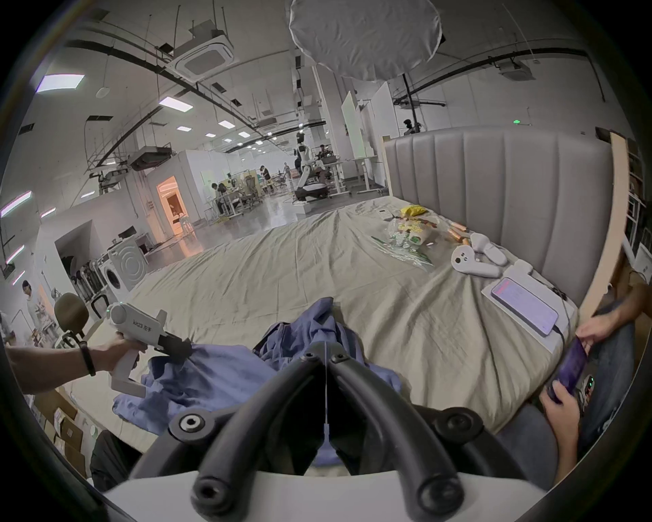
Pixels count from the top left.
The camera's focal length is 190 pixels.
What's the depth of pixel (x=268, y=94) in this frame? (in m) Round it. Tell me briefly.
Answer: The depth of pixel (x=268, y=94) is 5.69 m.
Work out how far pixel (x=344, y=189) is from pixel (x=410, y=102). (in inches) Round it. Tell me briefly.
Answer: The estimated distance from pixel (x=410, y=102) to pixel (x=344, y=189) is 131 in.
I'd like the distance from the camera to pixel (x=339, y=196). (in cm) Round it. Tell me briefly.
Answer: Seen from the camera, pixel (x=339, y=196) lies at a depth of 397 cm.
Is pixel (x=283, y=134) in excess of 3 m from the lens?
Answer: yes
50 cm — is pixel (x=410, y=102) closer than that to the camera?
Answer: no
